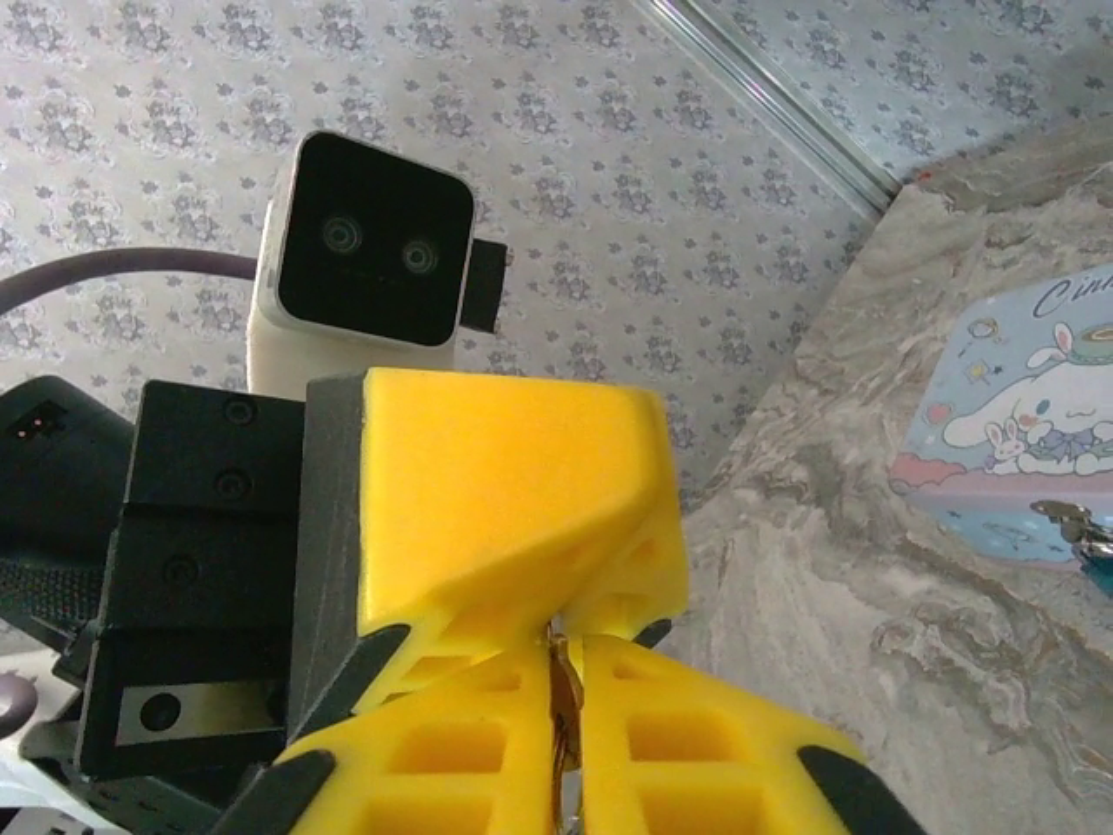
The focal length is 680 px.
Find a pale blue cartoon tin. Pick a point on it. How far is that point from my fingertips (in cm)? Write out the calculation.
Where the fingertips would meet: at (567, 674), depth ≈ 9.4 cm
Pale blue cartoon tin: at (1026, 418), depth ≈ 30.2 cm
Ahead = object depth - fingertip depth = 30.2 - 9.4 = 20.8 cm
Right of the fingertips ≈ 20.9 cm
Down from the fingertips ≈ -3.5 cm
Distance = sqrt(ahead^2 + right^2 + down^2) = sqrt(20.8^2 + 20.9^2 + (-3.5)^2) = 29.7 cm
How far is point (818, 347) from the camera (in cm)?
65.4
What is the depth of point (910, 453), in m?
0.352
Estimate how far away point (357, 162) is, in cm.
13.7
